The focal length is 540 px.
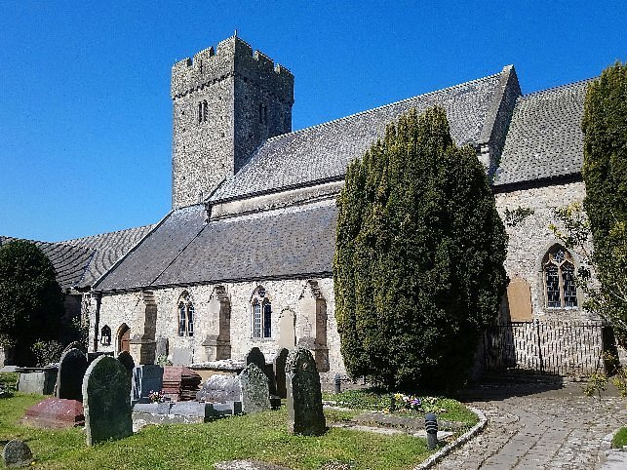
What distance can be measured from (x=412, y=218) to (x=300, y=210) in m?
11.6

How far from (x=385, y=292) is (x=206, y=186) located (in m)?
23.7

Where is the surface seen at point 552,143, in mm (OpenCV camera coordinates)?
(9221, -3538, 21457)

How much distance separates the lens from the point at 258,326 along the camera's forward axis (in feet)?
72.0

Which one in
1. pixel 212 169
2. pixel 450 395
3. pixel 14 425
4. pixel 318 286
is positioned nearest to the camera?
pixel 14 425

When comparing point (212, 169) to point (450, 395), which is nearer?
point (450, 395)

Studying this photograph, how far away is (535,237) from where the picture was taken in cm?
2025

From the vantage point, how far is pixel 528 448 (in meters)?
9.11

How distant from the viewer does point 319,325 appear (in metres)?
19.8

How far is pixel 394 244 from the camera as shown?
14612 millimetres

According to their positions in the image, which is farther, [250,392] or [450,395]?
[450,395]

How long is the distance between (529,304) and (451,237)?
698 centimetres

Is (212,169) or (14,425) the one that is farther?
(212,169)

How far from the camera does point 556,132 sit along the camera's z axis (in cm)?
2200

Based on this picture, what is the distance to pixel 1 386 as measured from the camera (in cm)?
1592

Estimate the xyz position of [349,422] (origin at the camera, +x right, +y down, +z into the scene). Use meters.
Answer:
(0.74, 3.91, 11.23)

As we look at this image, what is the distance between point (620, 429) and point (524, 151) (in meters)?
14.3

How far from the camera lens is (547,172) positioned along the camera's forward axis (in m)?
20.3

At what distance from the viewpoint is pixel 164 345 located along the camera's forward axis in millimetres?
24307

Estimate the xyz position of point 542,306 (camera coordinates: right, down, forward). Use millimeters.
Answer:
(8172, 2565, 19801)

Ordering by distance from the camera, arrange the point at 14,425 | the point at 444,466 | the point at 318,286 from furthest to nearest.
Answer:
the point at 318,286
the point at 14,425
the point at 444,466

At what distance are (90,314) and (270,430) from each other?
73.0 ft

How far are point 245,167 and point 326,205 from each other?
873 cm
